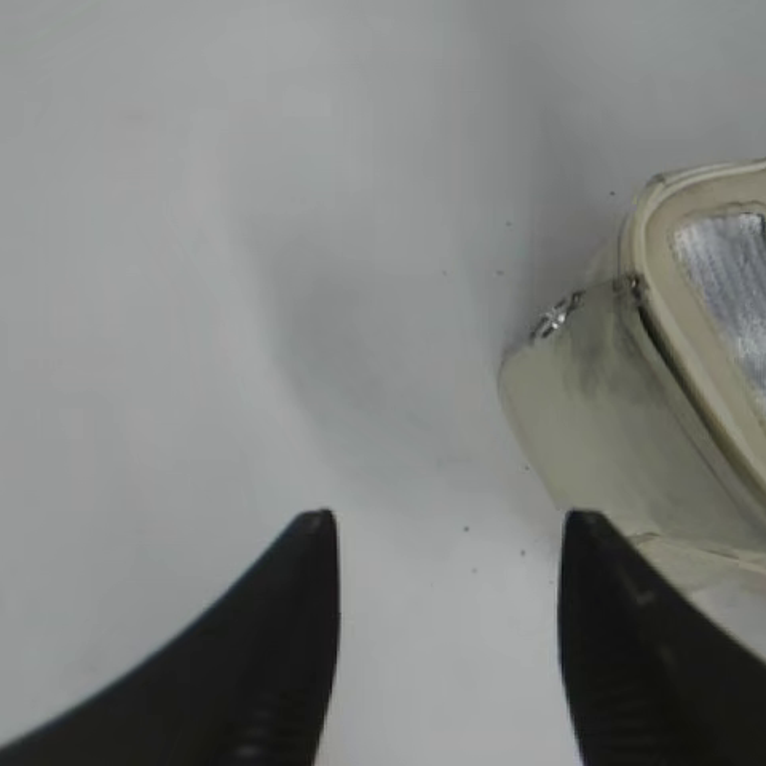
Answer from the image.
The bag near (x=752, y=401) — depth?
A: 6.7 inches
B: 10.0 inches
B: 10.0 inches
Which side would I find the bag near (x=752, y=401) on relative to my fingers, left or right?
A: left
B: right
B: right
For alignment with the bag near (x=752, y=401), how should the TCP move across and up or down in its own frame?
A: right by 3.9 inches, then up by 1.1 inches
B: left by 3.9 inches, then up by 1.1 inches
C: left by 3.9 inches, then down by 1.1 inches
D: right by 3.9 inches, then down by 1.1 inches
D: right by 3.9 inches, then down by 1.1 inches
